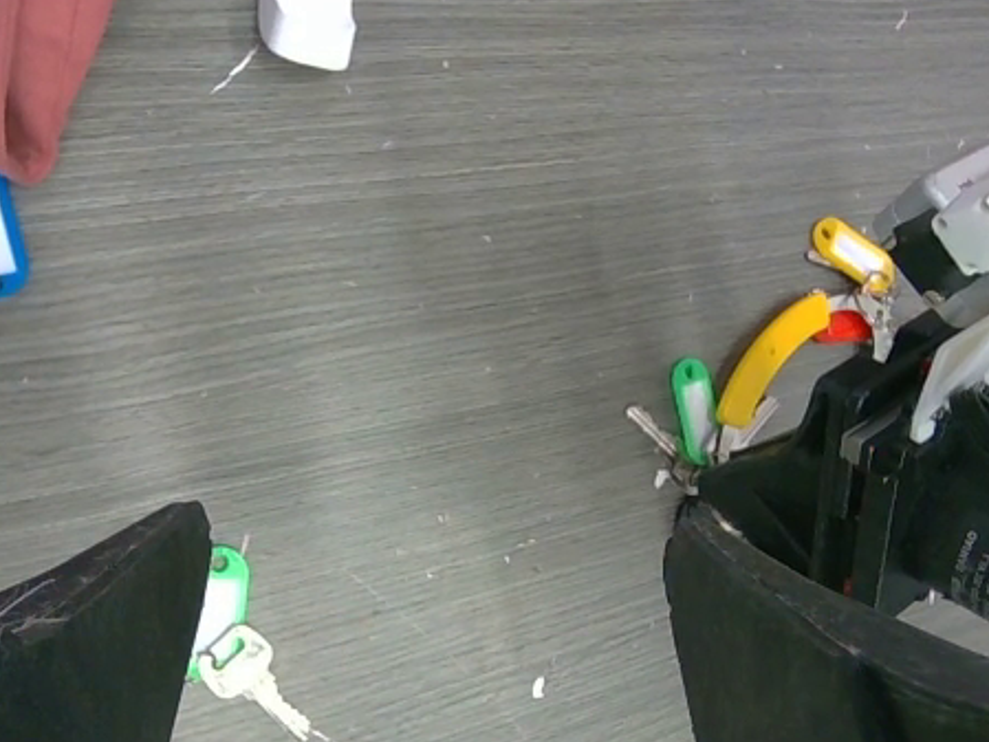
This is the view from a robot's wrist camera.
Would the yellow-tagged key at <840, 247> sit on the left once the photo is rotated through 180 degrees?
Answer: Yes.
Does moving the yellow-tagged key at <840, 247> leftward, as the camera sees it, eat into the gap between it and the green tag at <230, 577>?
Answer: Yes.
